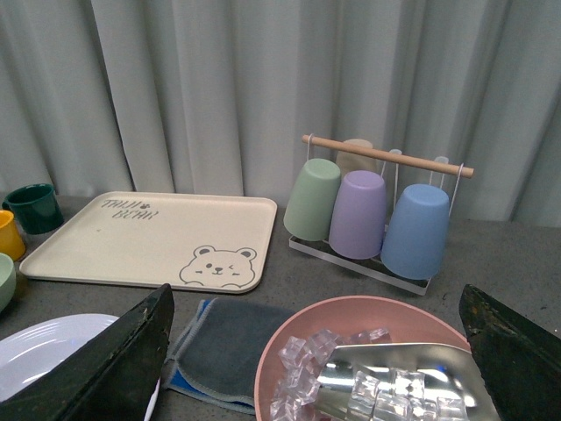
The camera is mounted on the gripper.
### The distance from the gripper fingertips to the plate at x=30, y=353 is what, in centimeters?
43.9

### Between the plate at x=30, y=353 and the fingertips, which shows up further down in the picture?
the plate at x=30, y=353

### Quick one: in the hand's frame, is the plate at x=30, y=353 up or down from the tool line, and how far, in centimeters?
26.5 down

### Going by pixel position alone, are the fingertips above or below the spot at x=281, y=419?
above

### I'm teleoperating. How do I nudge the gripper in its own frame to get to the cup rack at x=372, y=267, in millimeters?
129 right, 261 down, 338 forward

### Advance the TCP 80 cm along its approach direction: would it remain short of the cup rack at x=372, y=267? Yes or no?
no

